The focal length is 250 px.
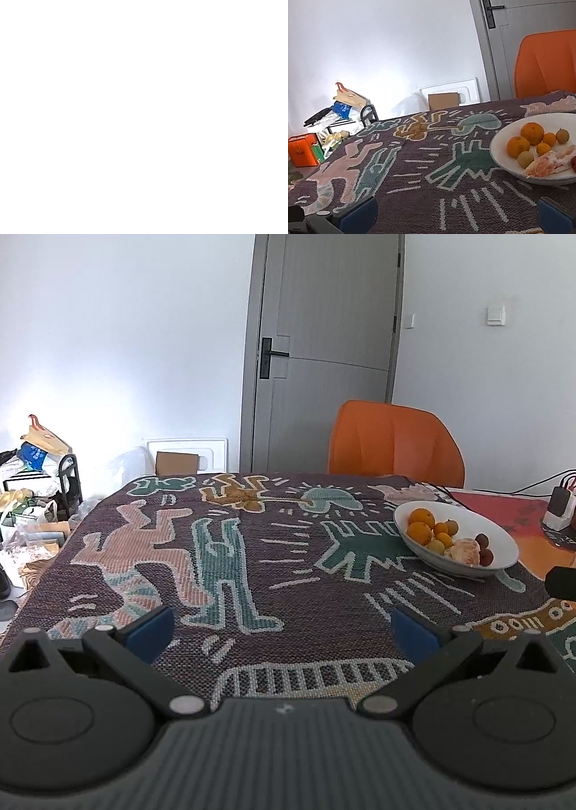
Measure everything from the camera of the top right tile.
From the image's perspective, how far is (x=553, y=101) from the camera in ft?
1.95

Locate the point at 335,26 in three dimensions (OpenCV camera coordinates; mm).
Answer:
(-869, -813, 2024)

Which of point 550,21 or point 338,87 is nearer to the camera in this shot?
point 550,21

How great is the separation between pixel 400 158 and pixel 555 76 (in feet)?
2.14

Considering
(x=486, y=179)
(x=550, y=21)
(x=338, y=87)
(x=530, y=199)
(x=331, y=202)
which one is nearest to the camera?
(x=530, y=199)

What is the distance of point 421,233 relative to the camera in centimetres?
30.5

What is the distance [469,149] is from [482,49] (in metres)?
1.48

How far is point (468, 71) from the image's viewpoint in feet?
6.21

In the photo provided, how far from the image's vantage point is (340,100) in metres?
2.11

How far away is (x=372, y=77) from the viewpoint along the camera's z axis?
2.12m

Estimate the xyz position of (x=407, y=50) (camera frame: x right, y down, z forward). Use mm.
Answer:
(-203, -534, 1960)

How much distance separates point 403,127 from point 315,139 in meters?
2.10

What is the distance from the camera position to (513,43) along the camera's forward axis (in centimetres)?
172.4

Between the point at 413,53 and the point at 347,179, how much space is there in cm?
159.8

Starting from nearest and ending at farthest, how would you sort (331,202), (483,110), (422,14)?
(331,202), (483,110), (422,14)

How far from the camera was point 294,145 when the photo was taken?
98.03 inches

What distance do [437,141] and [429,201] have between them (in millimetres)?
197

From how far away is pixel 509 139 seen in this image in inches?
16.75

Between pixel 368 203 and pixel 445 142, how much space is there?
0.42 m

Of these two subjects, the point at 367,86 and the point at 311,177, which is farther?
the point at 367,86

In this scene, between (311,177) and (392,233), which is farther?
(311,177)

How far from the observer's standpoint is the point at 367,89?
218.1cm

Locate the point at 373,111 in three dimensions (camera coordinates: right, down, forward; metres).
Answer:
(-0.520, -0.057, 2.197)
